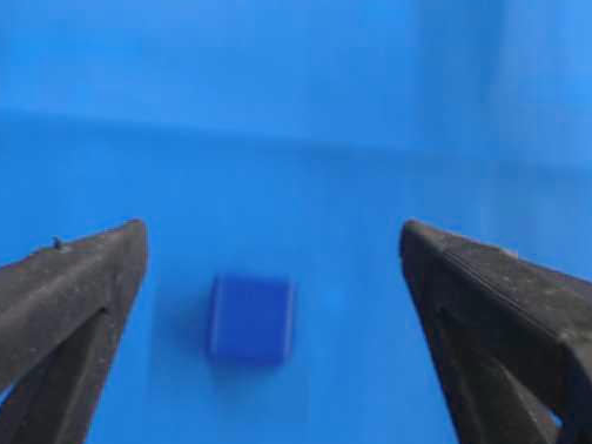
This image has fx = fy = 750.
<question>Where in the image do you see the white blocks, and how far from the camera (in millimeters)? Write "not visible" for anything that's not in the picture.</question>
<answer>not visible</answer>
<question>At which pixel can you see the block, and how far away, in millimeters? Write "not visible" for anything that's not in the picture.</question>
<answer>column 250, row 318, 344 millimeters</answer>
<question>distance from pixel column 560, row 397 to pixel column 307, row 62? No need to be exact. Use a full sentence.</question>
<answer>Pixel column 307, row 62 lies at a distance from pixel column 560, row 397 of about 357 millimeters.</answer>
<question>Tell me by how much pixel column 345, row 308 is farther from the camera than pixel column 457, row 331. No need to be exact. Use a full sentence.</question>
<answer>Pixel column 345, row 308 is more remote from the camera than pixel column 457, row 331 by 250 millimeters.</answer>
